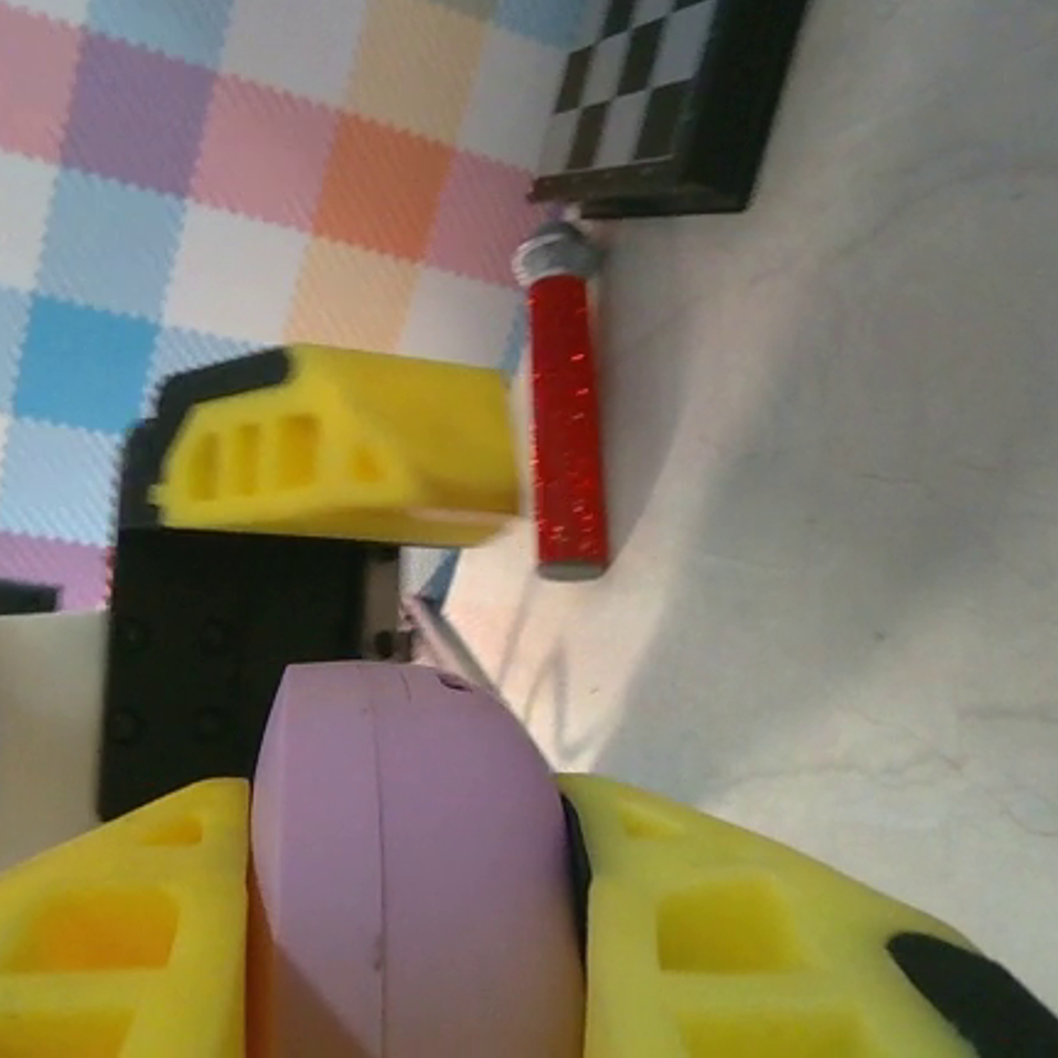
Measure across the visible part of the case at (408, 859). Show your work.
Physical size: about 2.5 cm
Opposite edges: (249, 859), (569, 859)
Size in pixels = 569 - 249 = 320 px
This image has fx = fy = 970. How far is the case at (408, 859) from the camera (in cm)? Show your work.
Distance from the camera = focal length * physical size / size in pixels = 970 * 2.5 / 320 = 7.6 cm
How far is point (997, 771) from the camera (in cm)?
31.3
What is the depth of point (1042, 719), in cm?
30.3
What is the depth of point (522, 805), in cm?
7.8
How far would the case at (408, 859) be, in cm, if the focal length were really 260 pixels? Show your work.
Distance from the camera = focal length * physical size / size in pixels = 260 * 2.5 / 320 = 2.0 cm
